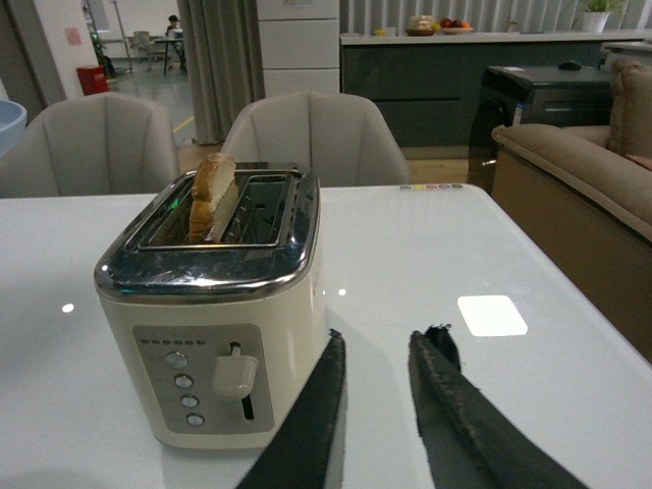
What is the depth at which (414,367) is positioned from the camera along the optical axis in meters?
0.094

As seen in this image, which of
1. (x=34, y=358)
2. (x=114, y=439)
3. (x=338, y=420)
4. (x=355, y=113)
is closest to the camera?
(x=338, y=420)

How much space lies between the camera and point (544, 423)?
0.377 metres

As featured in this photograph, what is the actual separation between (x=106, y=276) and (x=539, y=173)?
1471 mm

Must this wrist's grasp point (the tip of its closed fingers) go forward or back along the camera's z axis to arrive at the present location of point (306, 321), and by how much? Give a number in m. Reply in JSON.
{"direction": "forward", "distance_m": 0.188}

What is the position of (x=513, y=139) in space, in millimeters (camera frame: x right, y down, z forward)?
(727, -430, 1571)

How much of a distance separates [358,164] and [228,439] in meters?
0.815

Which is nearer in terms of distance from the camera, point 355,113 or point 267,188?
point 267,188

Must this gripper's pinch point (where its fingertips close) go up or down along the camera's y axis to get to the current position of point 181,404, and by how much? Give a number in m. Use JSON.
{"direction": "down", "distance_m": 0.089}

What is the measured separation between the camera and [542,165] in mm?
1375

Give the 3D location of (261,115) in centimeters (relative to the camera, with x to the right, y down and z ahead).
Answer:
(-16.5, -33.4, 101.1)

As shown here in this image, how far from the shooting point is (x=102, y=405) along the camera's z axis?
1.317 feet

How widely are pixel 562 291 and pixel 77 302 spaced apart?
26.01 inches

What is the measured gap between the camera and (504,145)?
1.634 metres

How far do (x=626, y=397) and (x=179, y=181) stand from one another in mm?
495

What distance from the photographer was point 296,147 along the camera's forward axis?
1.038 meters

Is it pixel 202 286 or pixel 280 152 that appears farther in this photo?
pixel 280 152

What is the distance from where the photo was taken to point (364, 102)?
1020mm

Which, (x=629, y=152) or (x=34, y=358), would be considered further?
(x=629, y=152)

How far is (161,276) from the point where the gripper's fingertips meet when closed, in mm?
190

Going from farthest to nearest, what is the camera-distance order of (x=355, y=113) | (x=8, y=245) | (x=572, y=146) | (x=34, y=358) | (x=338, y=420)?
(x=572, y=146) → (x=355, y=113) → (x=8, y=245) → (x=34, y=358) → (x=338, y=420)

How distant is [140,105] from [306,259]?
37.33 inches

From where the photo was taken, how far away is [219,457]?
351 millimetres

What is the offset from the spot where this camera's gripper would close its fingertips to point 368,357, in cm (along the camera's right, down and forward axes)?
(3.8, 9.8, 35.3)

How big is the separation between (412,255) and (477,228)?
0.505 ft

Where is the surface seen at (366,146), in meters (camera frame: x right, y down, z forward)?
(0.096, -0.255, 1.002)

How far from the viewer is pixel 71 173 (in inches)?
41.81
